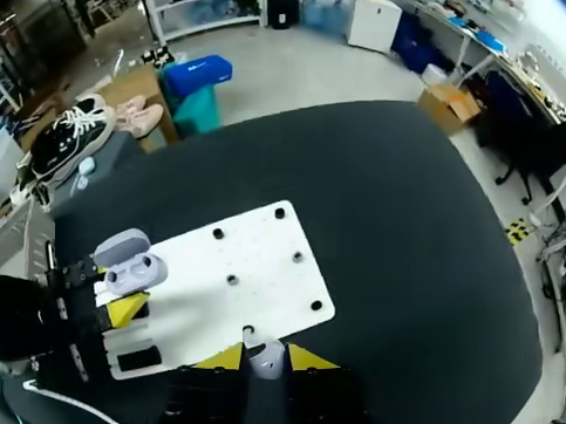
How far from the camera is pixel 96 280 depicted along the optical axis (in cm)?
16.2

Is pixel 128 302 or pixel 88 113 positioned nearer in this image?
pixel 128 302

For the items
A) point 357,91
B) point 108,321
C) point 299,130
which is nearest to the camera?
point 108,321

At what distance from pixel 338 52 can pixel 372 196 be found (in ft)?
7.766

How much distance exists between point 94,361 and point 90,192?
287mm

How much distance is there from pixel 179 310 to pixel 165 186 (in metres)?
0.188

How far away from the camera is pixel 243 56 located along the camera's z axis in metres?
1.949

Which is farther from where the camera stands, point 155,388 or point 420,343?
point 420,343

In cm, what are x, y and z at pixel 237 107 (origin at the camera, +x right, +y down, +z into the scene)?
(-29.6, -72.6, 156.4)

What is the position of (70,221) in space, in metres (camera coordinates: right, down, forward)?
(-0.371, 0.000, 0.319)

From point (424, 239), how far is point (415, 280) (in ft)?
0.212

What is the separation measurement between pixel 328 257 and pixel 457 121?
5.935 feet

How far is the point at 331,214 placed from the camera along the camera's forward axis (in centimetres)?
32.5

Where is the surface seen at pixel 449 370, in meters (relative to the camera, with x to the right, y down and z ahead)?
(0.235, 0.201, 0.228)

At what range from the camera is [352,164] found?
36.6cm

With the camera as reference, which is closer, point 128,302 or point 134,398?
point 128,302

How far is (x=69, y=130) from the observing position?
474mm

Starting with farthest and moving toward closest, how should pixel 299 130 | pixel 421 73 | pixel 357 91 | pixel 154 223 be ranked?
pixel 421 73, pixel 357 91, pixel 299 130, pixel 154 223

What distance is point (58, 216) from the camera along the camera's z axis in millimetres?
325

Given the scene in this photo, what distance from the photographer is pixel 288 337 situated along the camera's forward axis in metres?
0.251

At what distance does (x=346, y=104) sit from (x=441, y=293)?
0.366m

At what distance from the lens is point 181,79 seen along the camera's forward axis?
3.431 feet

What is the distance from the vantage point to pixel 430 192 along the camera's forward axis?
0.351m
